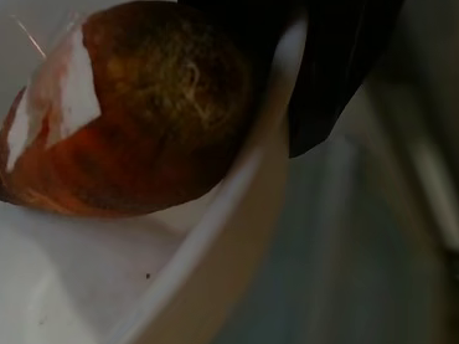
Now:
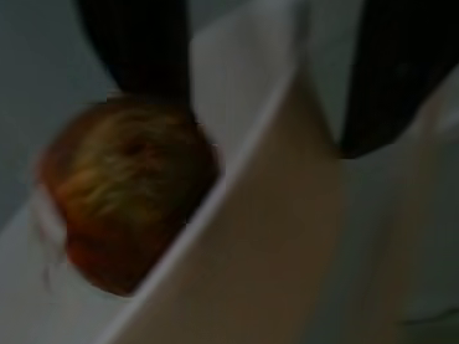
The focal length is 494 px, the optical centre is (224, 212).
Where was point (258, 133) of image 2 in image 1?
moved
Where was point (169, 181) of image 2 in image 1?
moved
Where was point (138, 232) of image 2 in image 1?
moved
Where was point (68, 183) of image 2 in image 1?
moved
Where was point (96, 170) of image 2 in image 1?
moved
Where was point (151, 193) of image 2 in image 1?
moved
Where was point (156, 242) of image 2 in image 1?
moved
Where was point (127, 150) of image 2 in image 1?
moved
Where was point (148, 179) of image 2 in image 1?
moved
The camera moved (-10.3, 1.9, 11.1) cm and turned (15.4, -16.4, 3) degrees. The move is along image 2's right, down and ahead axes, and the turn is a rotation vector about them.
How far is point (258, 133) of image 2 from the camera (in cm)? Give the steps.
In image 1: it moved, so can't triangulate
Depth ~ 7.4 cm
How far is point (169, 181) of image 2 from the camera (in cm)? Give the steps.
In image 1: it moved, so can't triangulate
Depth ~ 7.6 cm
